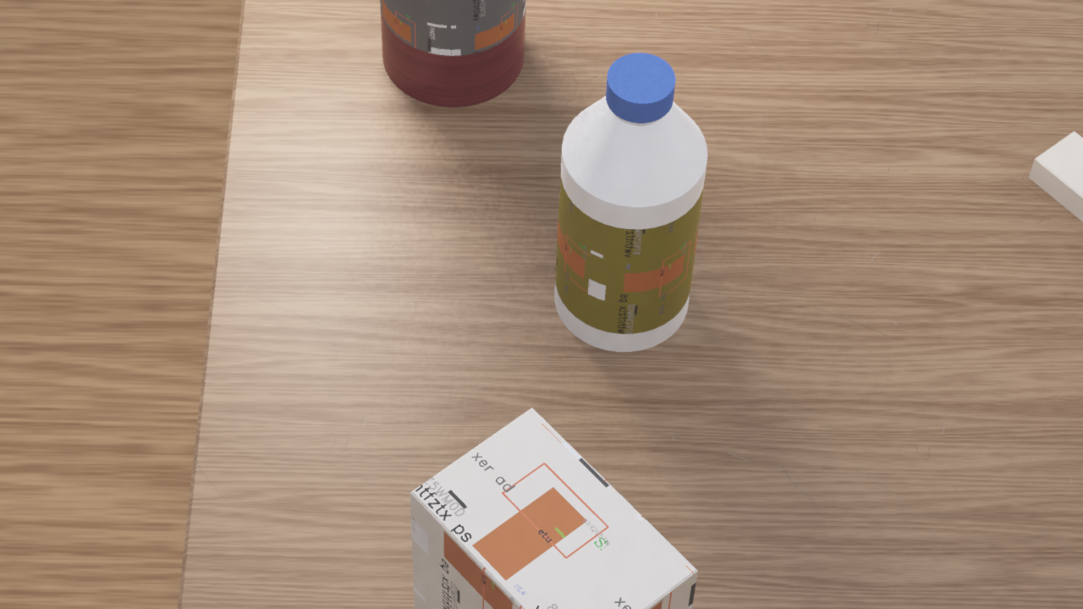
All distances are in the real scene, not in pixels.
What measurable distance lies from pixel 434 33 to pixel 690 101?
0.146 metres

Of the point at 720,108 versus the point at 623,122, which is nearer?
the point at 623,122

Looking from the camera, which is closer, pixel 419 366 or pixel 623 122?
pixel 623 122

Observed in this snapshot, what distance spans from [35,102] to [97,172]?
0.339 feet

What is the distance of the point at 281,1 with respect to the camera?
4.100 feet

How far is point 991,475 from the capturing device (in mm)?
1079

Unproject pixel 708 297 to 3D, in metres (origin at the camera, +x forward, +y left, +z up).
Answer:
(1.137, -0.083, 0.004)

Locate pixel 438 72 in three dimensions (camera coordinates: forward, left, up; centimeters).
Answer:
(118.6, 5.3, 12.0)

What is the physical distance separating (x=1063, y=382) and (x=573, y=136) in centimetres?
27.4

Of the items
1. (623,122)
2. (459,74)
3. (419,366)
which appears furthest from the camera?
(459,74)

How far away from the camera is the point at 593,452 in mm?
1081

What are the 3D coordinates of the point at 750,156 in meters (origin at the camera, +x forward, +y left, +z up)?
(1.193, -0.108, 0.077)

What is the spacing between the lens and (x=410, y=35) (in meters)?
1.172

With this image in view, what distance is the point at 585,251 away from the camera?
3.493 ft

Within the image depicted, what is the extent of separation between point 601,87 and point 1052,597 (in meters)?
0.364

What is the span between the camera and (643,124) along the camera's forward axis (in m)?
1.012

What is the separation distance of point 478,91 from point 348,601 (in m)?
0.303

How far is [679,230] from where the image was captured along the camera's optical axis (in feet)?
3.453

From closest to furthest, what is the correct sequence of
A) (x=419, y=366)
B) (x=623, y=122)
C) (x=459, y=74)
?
(x=623, y=122)
(x=419, y=366)
(x=459, y=74)

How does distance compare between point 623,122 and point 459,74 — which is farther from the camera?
point 459,74

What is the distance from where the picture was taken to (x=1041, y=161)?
117.4 cm

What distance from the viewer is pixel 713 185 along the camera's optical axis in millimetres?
1180
